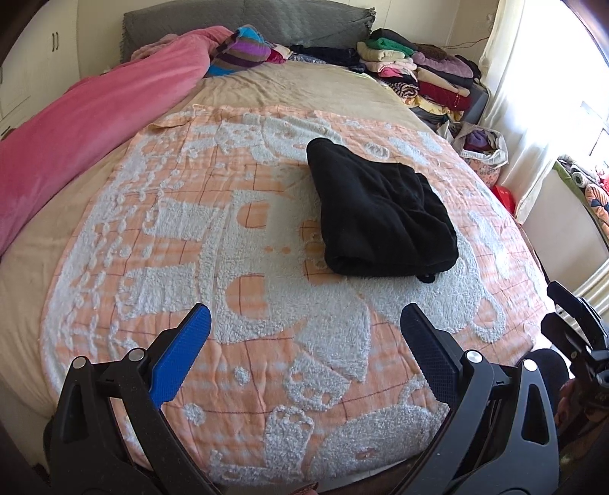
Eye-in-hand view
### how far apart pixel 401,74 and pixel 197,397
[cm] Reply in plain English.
Around 188.6 cm.

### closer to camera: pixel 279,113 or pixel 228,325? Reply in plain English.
That would be pixel 228,325.

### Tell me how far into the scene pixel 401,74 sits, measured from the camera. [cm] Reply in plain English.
About 123.4 cm.

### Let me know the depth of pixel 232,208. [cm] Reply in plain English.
32.7 cm or so.

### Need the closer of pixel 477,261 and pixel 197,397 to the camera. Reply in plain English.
Pixel 197,397 is closer to the camera.

